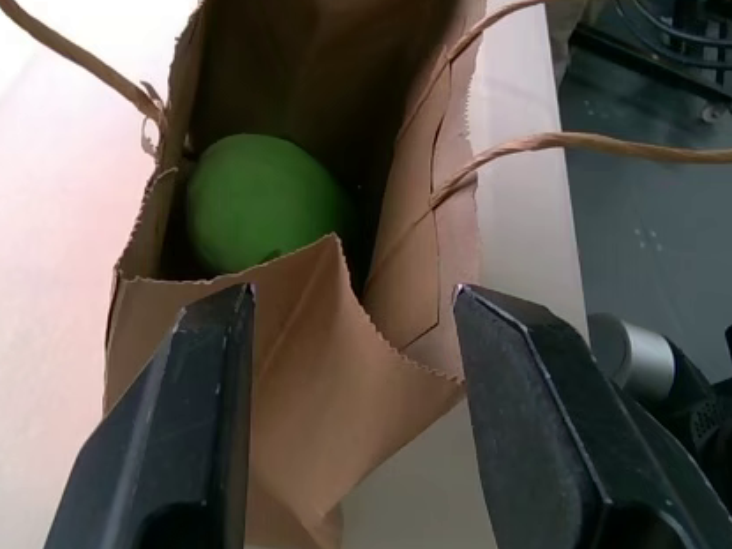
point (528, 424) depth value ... 7.5 cm
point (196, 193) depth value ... 25.4 cm
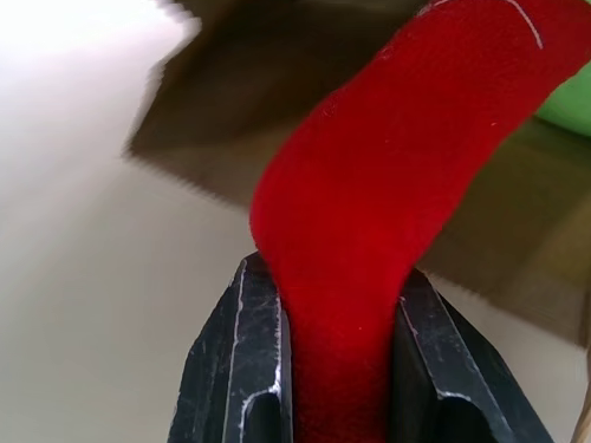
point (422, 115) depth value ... 8.2 cm
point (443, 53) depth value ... 8.6 cm
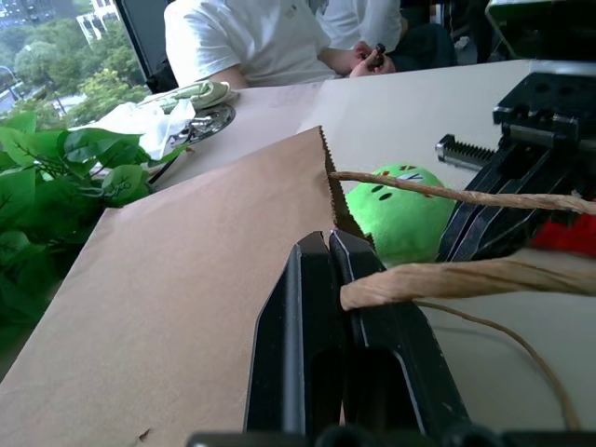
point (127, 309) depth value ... 15.5 cm
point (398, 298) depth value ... 6.3 cm
